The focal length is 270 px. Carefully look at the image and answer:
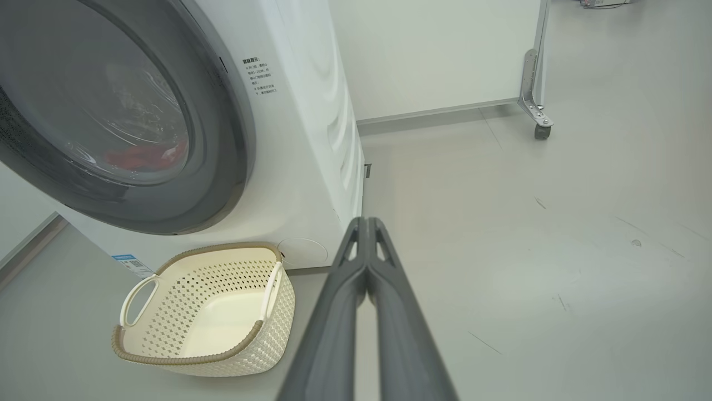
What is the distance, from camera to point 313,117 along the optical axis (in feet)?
1.364

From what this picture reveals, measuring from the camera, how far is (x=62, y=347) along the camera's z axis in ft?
2.069

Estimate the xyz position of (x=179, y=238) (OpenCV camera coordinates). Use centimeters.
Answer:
(-36.3, 3.4, 56.1)

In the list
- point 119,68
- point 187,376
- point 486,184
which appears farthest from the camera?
point 486,184

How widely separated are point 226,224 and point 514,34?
3.048 feet

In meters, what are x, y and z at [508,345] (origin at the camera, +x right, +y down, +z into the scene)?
(0.250, 0.200, 0.432)

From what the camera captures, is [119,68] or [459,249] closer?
[119,68]

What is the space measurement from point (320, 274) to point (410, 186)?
36.4 cm

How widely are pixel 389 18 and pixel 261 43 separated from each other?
1.975ft

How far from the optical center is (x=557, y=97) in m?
0.963

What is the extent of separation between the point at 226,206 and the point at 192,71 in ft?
0.650

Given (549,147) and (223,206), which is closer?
(223,206)

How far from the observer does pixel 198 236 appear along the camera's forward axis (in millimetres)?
552

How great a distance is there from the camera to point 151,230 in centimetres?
49.4

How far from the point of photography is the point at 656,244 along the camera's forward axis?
0.491m

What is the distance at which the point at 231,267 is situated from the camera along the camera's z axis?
1.921 ft

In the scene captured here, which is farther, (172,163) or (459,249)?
(459,249)

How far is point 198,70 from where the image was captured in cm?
32.3

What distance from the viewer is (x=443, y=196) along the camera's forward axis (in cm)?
72.5

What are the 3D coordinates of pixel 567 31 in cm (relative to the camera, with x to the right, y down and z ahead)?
(121.0, -108.4, 146.9)

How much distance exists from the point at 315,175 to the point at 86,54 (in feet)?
1.219

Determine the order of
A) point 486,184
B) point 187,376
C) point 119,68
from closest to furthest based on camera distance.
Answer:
point 119,68
point 187,376
point 486,184

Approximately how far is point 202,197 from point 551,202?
2.407 feet
